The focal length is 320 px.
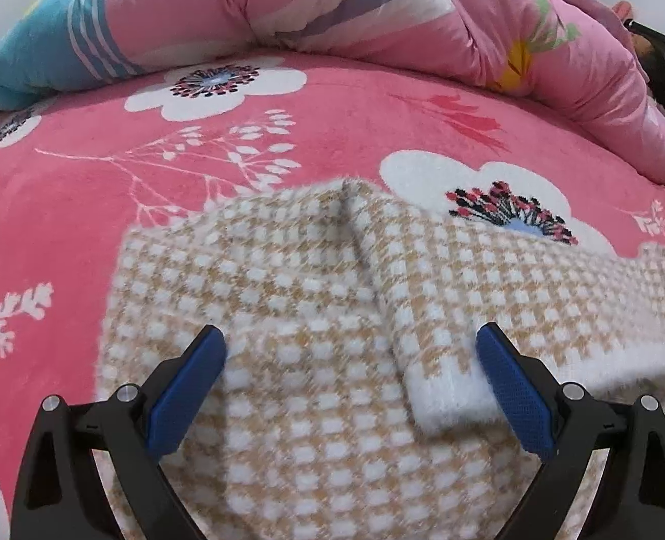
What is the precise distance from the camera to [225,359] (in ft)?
0.358

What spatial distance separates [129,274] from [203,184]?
0.373ft

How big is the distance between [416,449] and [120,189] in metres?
0.262

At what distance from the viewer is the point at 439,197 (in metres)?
0.230

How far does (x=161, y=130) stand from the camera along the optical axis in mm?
270

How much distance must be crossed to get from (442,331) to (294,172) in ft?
0.569

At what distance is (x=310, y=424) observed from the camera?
106 mm

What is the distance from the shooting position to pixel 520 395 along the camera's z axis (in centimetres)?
7.3

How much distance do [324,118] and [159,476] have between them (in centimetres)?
31.7

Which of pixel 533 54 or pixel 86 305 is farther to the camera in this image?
pixel 533 54

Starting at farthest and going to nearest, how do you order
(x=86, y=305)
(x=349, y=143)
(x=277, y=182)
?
1. (x=349, y=143)
2. (x=277, y=182)
3. (x=86, y=305)

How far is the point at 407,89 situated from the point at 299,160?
0.229 m

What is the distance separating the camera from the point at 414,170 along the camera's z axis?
0.251 m

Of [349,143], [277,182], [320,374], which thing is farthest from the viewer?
[349,143]

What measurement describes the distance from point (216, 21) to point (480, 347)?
0.509 m

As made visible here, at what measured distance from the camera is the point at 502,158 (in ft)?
0.946

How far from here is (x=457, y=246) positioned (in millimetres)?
144

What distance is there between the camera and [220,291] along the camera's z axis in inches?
5.18

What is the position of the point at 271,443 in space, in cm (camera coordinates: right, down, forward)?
(-2.3, 6.3, 9.9)

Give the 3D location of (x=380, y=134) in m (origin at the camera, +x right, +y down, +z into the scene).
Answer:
(0.046, -0.133, 0.285)

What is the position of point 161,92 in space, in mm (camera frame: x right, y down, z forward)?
(-239, -234, 333)

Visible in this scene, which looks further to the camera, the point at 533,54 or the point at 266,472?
the point at 533,54
